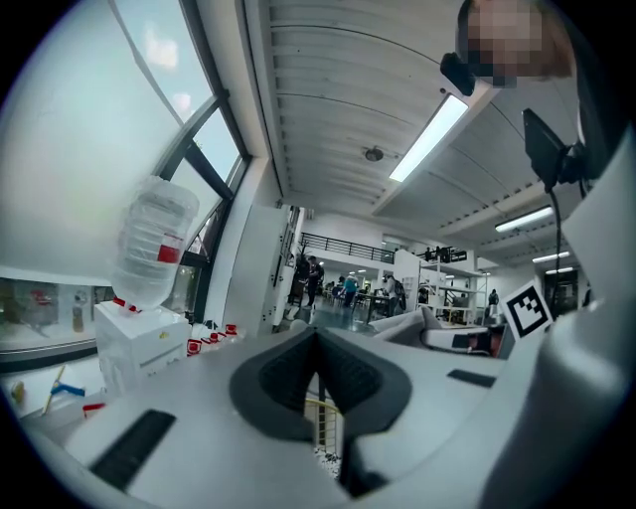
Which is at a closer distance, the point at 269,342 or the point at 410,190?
the point at 269,342

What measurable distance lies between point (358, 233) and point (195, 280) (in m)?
3.869

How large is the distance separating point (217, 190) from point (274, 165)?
3.465ft

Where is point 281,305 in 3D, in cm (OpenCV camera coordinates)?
(-58.9, 86.2, 243.6)

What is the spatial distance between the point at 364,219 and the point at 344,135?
5.875 ft

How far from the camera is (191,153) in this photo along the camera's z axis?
0.838 m

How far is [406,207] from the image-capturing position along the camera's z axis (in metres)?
2.704

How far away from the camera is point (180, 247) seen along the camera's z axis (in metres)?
0.455

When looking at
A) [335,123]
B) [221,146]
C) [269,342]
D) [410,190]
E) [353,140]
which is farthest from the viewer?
[410,190]

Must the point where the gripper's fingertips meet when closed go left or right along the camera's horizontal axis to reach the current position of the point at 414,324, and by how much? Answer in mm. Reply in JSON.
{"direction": "right", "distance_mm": 143}

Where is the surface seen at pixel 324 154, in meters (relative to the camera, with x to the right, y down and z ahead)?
(0.114, -1.454, 1.936)

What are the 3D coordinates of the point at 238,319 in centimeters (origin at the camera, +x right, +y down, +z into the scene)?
(-82.2, 67.9, 140.0)

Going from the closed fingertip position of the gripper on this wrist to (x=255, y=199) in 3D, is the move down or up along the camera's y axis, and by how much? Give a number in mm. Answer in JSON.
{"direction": "up", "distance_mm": 744}

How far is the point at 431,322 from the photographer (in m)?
0.200

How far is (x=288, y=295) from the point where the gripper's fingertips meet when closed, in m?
2.941

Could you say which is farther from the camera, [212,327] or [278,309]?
[278,309]

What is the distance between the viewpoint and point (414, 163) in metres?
1.321

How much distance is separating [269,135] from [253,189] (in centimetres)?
70.8

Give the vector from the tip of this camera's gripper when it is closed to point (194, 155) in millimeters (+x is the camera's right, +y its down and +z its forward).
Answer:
(-993, -856, 767)

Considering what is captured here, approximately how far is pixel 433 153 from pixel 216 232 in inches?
99.37

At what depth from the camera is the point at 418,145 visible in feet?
3.607

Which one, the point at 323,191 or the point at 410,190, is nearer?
the point at 410,190

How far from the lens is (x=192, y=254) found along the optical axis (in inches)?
46.13

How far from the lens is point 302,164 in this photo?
221.7 cm

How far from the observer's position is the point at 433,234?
3083 mm

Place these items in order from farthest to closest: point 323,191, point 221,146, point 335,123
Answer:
point 323,191, point 335,123, point 221,146

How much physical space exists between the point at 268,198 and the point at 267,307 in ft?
5.205
